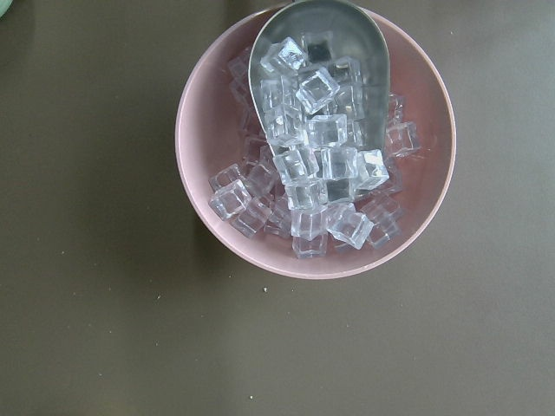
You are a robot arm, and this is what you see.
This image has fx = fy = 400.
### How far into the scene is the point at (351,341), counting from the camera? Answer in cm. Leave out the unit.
37.6

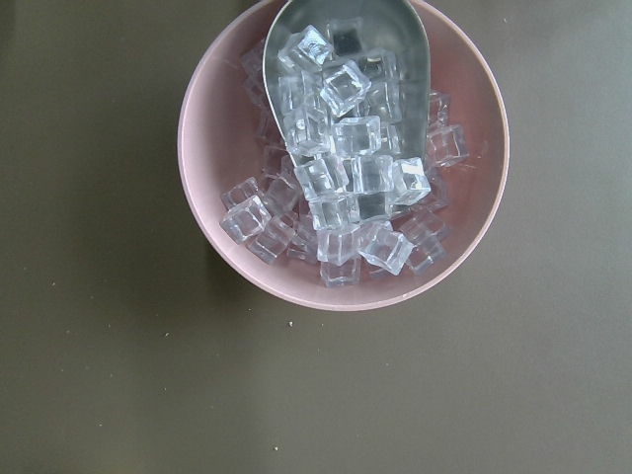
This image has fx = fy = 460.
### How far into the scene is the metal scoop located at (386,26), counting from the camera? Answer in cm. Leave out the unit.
27.4

